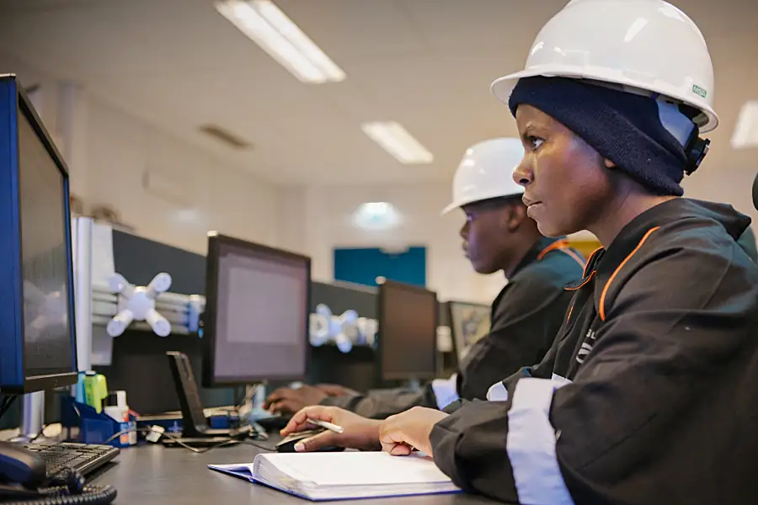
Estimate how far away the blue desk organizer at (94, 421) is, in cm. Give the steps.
Edges: (61, 414), (136, 441)
Physical size ≈ 15.6 cm
Size in pixels = √((136 - 61)² + (441 - 414)²) = 80 px
Focal length ≈ 810 px
Depth = focal length · physical size / size in pixels = 810 · 15.6 / 80 = 157.9 cm
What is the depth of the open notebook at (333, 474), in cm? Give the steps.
Edges: (212, 469), (435, 465)
Physical size ≈ 27.7 cm
Size in pixels = √((435 - 212)² + (469 - 465)²) = 223 px
Depth = focal length · physical size / size in pixels = 810 · 27.7 / 223 = 100.6 cm
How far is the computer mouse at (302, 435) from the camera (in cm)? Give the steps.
Edges: (275, 449), (343, 447)
Physical size ≈ 11.7 cm
Size in pixels = √((343 - 275)² + (449 - 447)²) = 68 px
Depth = focal length · physical size / size in pixels = 810 · 11.7 / 68 = 139.4 cm
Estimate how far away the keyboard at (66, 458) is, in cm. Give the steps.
Edges: (27, 449), (119, 449)
Physical size ≈ 13.5 cm
Size in pixels = 119 - 27 = 92 px
Depth = focal length · physical size / size in pixels = 810 · 13.5 / 92 = 118.9 cm
